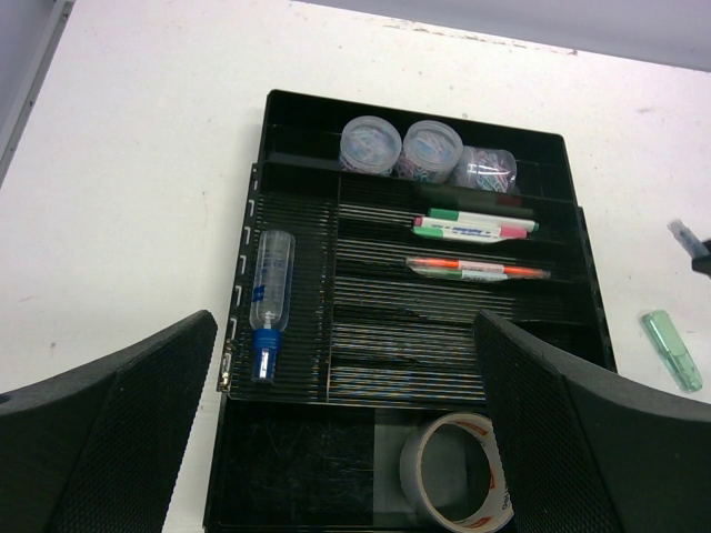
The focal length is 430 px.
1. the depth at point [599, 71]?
Roughly 61.7 centimeters.
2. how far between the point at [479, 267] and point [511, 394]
Around 32.9 centimeters, point to point.
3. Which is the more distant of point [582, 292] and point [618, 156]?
The farther one is point [618, 156].
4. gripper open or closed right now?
Open
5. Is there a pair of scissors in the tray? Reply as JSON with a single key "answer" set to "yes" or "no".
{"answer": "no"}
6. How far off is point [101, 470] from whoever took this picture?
It's about 8.6 centimeters away.
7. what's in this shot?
A black desk organizer on a white surface holds tubs of colorful clips, some markers and pens, a clear bottle with a blue cap and a roll of tape, with a gripper's dark jaws in the foreground.
